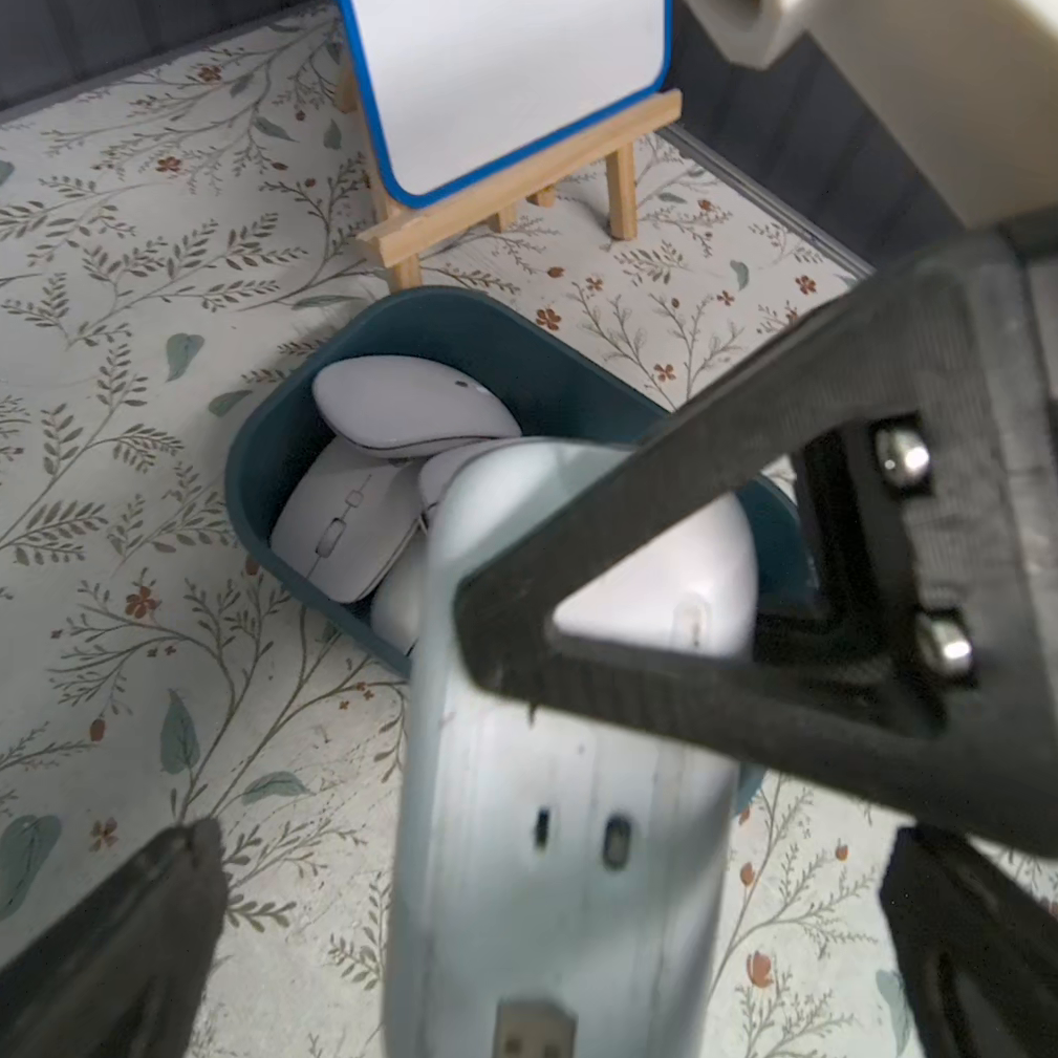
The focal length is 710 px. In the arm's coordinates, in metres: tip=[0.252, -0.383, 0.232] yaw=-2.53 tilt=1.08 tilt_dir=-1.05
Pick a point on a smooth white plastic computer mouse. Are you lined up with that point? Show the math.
Smooth white plastic computer mouse: at (562, 820)
Spot straight below the gripper: (538, 862)
Gap right in the picture ≈ 0.002 m
Gap up in the picture ≈ 0.005 m
Picture right, in the arm's axes = (cos(yaw), sin(yaw)) = (cos(-2.53), sin(-2.53)) = (-0.819, -0.574)
Picture up, in the arm's axes = (-sin(yaw), cos(yaw)) = (0.574, -0.819)
Move = gap right × picture right + gap up × picture up = 0.002 × (-0.819, -0.574) + 0.005 × (0.574, -0.819) = (0.001, -0.005) m
Target = tip + move = (0.252, -0.383) + (0.001, -0.005) = (0.253, -0.388) m
Distance to move = √(0.001² + (-0.005)²) = 0.005 m
Lined up (within 0.02 m)? 0.005 < 0.02, so yes
